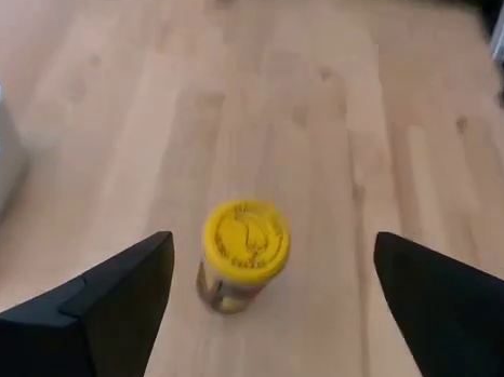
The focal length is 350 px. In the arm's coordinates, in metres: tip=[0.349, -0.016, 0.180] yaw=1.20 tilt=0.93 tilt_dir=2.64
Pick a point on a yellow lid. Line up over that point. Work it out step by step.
Yellow lid: at (246, 229)
Where the gripper would land: (217, 347)
Gap right in the picture ≈ 0.004 m
Gap up in the picture ≈ 0.043 m
Picture right, in the arm's axes = (cos(yaw), sin(yaw)) = (cos(1.20), sin(1.20)) = (0.362, 0.932)
Picture up, in the arm's axes = (-sin(yaw), cos(yaw)) = (-0.932, 0.362)
Move = gap right × picture right + gap up × picture up = 0.004 × (0.362, 0.932) + 0.043 × (-0.932, 0.362) = (-0.039, 0.019) m
Target = tip + move = (0.349, -0.016) + (-0.039, 0.019) = (0.310, 0.003) m
Distance to move = √((-0.039)² + 0.019²) = 0.043 m
Lined up to begin with (within 0.02 m)? 0.043 ≥ 0.02, so no
